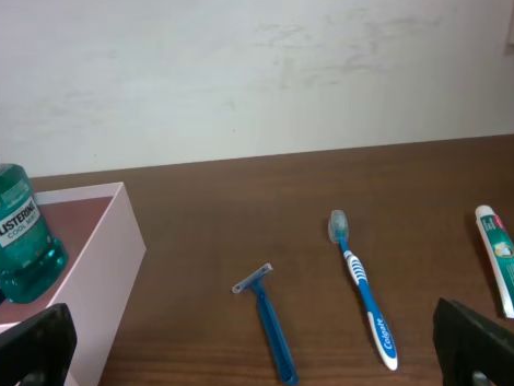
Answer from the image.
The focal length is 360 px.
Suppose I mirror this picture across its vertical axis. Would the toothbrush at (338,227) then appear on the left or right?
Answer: Left.
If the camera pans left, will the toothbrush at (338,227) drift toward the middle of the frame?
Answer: No.
